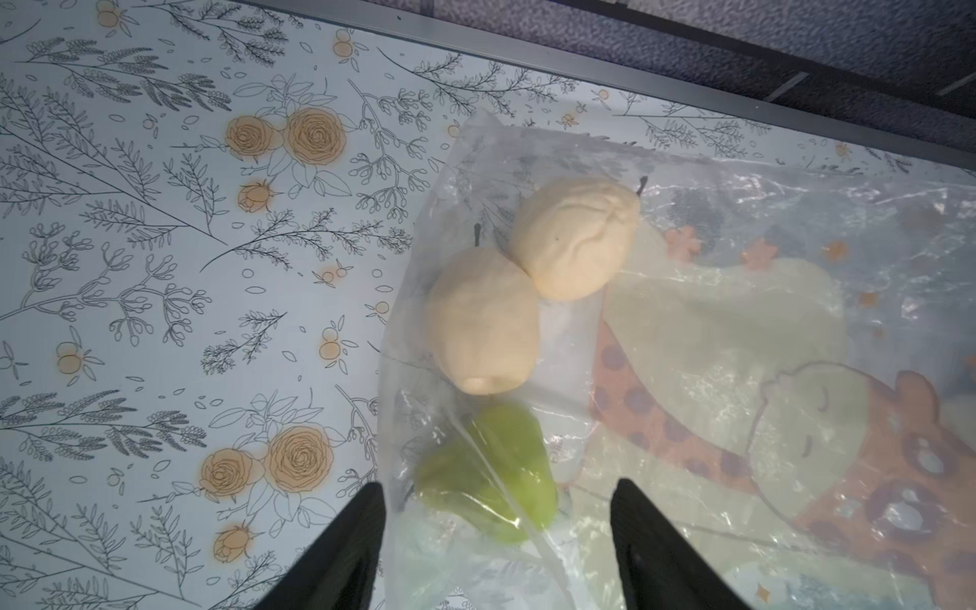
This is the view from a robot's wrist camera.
How far should the end effector advance along its axis to be level with the bagged pears at (484,326)?
Answer: 9.4 cm
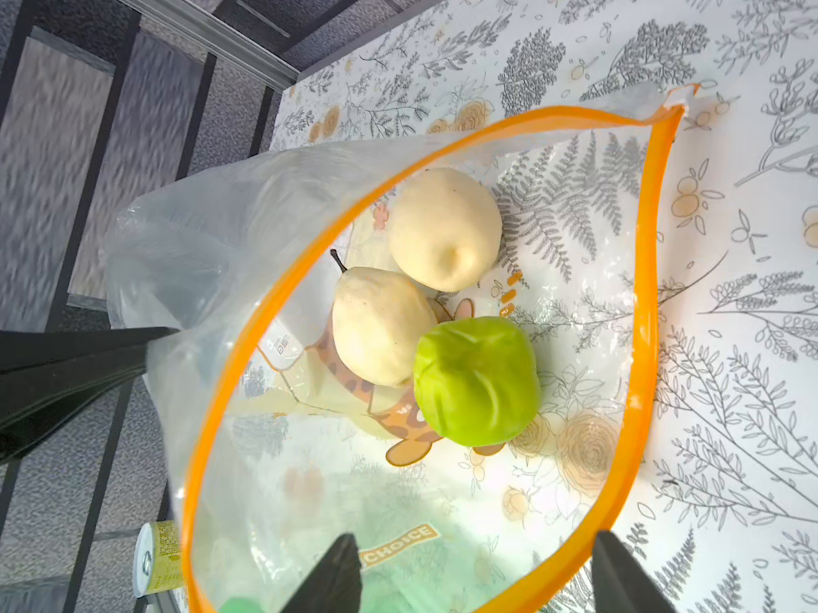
How far should the end effector advance along its axis to be level with the cream stemmed pear at (374,324)?
Answer: 17.6 cm
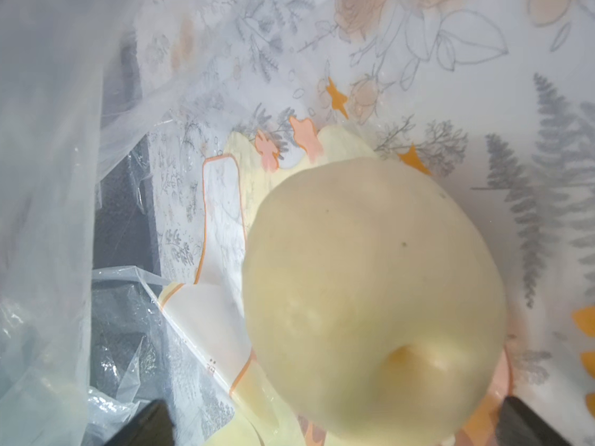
How far should the end effector advance along its axis to be level with the pear at (373,290)?
Answer: 1.0 cm
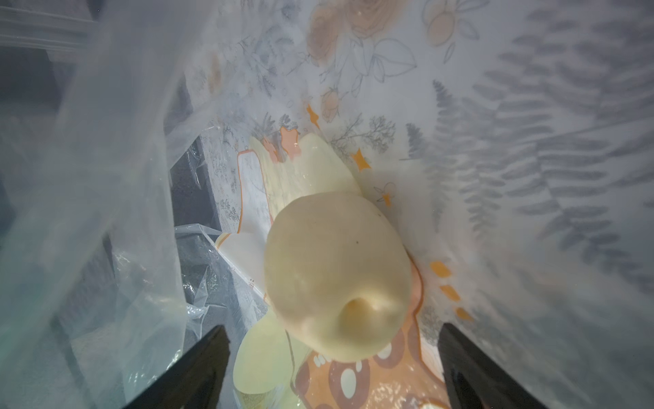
How far should the end effector advance along its axis to be level with the pale cream pear at (336,276)?
Answer: 1.5 cm
